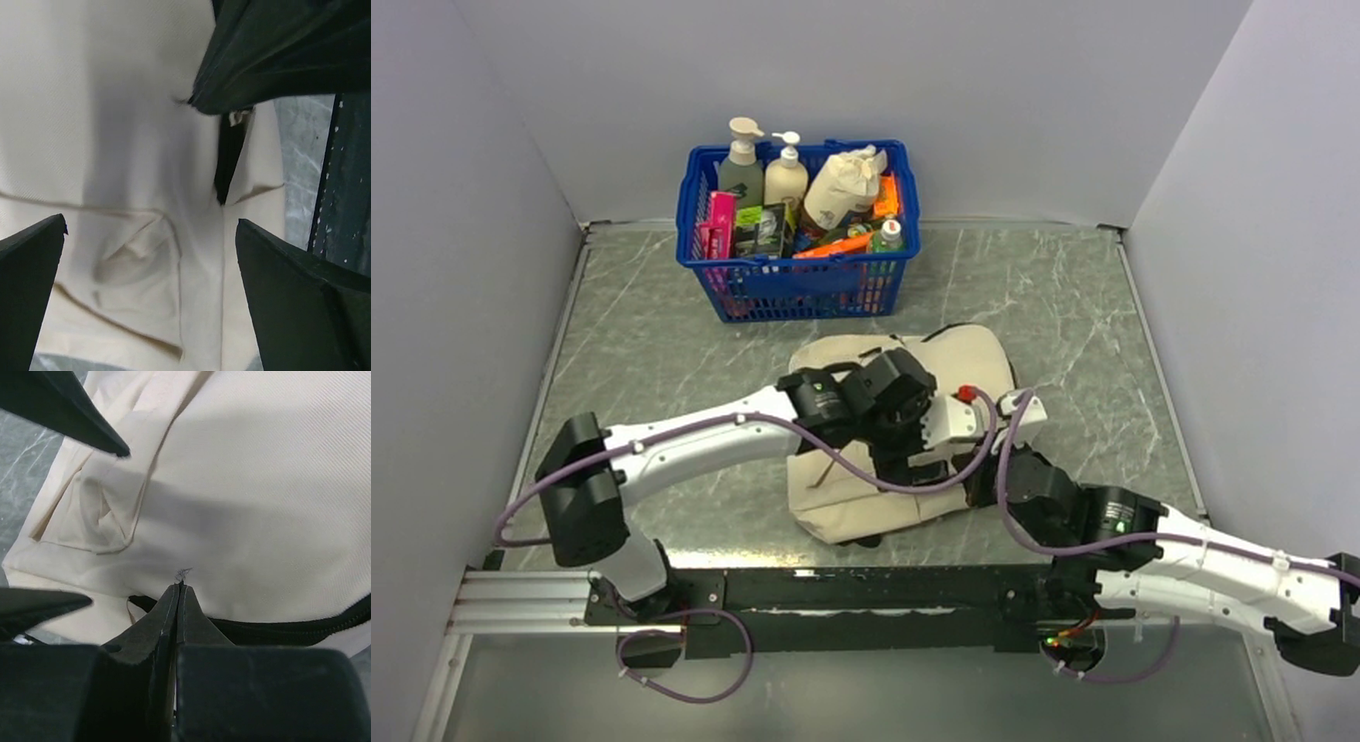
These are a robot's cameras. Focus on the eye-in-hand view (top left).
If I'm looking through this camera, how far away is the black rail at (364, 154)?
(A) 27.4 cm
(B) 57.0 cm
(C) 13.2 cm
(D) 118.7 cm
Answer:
A
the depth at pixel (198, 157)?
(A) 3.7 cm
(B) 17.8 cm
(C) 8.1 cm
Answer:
B
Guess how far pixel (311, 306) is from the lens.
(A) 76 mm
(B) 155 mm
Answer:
A
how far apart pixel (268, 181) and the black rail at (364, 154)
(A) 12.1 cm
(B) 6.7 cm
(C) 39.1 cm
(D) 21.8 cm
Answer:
A
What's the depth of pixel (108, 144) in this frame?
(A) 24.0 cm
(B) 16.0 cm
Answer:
B
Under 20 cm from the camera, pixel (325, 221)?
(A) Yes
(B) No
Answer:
B
